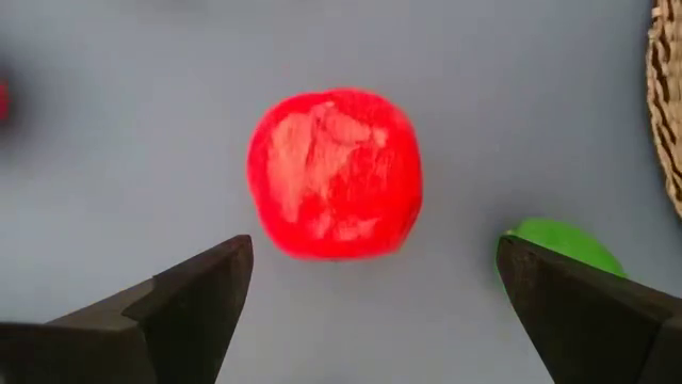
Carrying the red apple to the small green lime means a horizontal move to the right in the frame.
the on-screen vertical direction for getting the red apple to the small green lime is down
